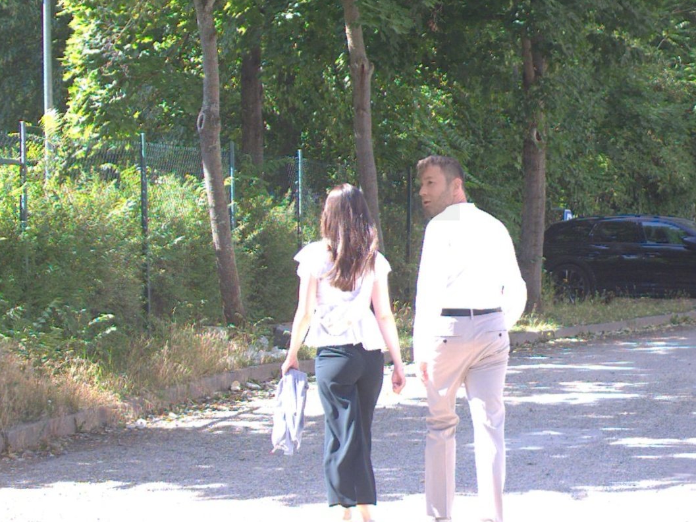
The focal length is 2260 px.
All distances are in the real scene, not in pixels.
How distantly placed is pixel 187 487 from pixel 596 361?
31.5 ft

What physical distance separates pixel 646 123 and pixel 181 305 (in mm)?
20413

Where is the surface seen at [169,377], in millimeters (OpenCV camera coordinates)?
(-1391, 903, 17632)

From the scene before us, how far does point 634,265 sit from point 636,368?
15.2m

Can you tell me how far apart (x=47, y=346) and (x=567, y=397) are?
14.6ft

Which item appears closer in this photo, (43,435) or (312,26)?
(43,435)

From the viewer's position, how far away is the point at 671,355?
22353 mm

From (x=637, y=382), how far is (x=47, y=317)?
5.08 meters

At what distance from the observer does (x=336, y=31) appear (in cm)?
2751

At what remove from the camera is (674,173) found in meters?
43.0

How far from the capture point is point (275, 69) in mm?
31030

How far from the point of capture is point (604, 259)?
35815 mm

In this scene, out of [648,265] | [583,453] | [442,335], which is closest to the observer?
[442,335]

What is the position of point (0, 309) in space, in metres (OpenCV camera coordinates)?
(-2.62, 0.36, 17.14)

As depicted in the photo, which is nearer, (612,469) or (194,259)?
(612,469)

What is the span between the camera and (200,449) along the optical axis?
14533mm

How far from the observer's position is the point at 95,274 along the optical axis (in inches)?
721

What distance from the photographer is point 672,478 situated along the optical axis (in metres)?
12.7

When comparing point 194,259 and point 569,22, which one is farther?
point 569,22

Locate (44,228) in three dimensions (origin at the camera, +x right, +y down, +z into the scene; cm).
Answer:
(-235, -25, 1761)

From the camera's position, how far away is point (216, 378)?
18.1 metres

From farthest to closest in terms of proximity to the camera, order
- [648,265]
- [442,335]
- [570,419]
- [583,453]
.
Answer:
[648,265]
[570,419]
[583,453]
[442,335]

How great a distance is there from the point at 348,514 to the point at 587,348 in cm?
1378
